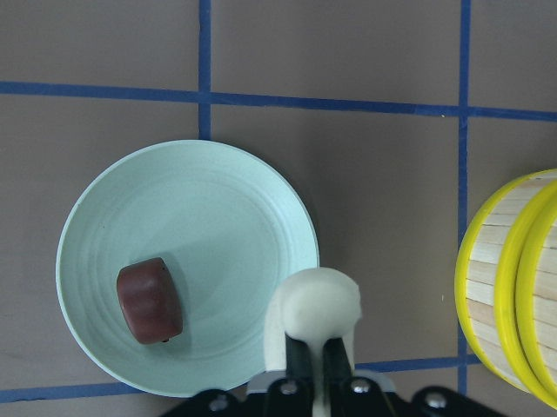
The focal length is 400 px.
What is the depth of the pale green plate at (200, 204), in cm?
30.5
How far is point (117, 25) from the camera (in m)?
0.33
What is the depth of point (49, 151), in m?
0.32
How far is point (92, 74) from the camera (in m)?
0.33
